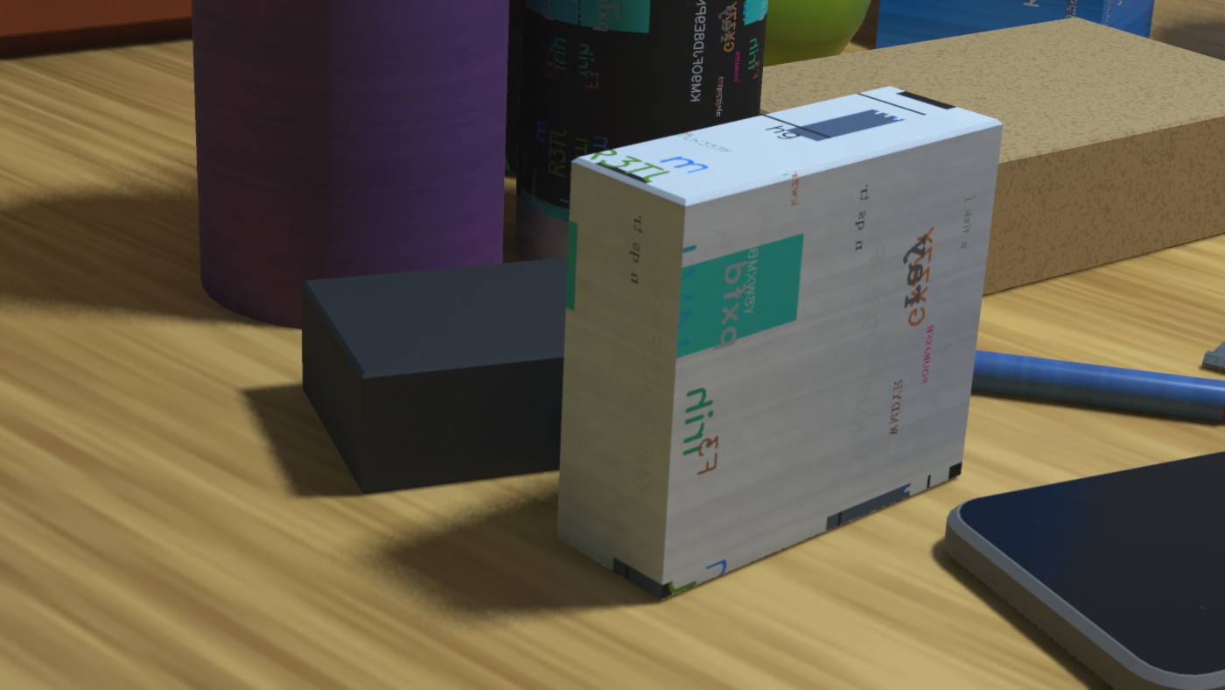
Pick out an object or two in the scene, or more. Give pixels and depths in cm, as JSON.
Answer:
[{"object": "box", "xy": [769, 329], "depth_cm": 35.6}]

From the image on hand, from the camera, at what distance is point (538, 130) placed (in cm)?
49.2

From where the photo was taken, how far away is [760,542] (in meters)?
0.374

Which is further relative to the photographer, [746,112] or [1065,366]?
[746,112]

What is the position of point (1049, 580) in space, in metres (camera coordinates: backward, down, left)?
(-0.357, 0.040, -0.074)

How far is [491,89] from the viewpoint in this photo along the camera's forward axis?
46.5cm

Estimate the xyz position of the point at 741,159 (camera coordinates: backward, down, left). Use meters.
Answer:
(-0.354, -0.031, -0.022)

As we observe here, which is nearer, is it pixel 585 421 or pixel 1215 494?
pixel 585 421

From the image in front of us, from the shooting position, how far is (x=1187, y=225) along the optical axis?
540 mm

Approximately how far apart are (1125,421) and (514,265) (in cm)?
13.1

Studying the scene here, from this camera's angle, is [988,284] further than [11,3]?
No

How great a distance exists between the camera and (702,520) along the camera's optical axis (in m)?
0.361

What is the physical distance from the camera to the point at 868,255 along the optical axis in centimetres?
36.8

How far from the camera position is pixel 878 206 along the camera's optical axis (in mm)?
366

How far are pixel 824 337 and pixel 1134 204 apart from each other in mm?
185

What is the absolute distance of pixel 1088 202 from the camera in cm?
51.3

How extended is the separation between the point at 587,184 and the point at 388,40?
0.352ft

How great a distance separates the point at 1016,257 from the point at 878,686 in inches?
7.45
